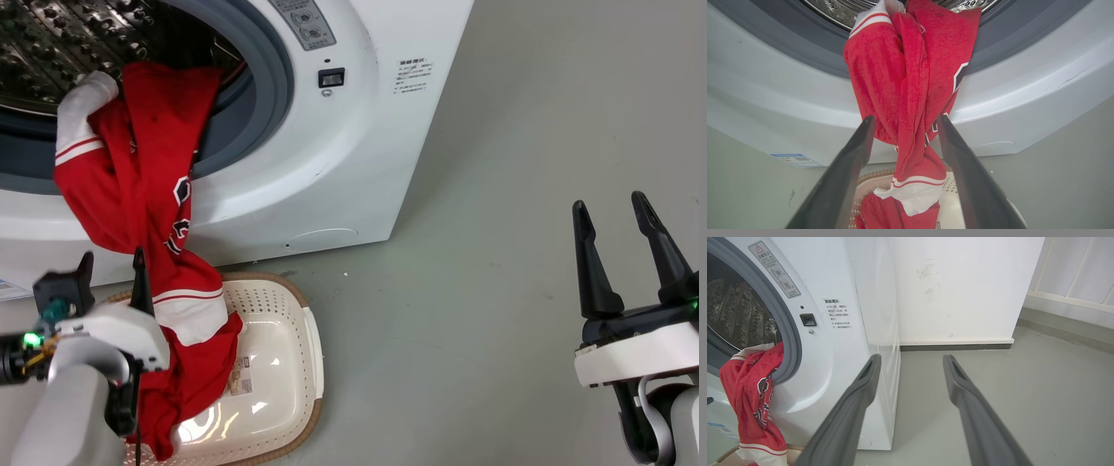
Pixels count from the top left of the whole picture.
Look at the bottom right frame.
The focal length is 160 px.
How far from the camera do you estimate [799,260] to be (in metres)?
0.201

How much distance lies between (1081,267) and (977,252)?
3.062 feet

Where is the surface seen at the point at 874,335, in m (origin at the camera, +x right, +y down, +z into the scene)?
(-0.071, -0.026, 0.315)

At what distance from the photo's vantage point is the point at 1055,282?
113.7 cm

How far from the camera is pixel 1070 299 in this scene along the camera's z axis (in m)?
1.125

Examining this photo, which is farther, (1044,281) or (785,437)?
(1044,281)

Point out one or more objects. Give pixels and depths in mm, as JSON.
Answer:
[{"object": "clothes", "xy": [748, 386], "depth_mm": 332}, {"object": "dark skirting", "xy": [955, 348], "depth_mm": 996}, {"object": "washing machine", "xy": [840, 364], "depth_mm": 299}]

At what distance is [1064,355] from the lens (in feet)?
2.987

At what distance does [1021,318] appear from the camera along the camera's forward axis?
1.228 meters

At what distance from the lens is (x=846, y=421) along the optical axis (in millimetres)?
66

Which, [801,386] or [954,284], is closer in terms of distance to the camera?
[801,386]

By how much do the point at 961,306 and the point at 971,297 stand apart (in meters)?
0.064

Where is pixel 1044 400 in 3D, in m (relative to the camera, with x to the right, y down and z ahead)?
(0.599, 0.230, 0.673)

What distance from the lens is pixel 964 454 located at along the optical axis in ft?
1.683

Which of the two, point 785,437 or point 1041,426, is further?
point 1041,426

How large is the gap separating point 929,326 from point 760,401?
792 millimetres

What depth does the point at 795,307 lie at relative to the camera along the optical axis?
25.9 centimetres

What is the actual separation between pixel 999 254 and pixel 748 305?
1081mm
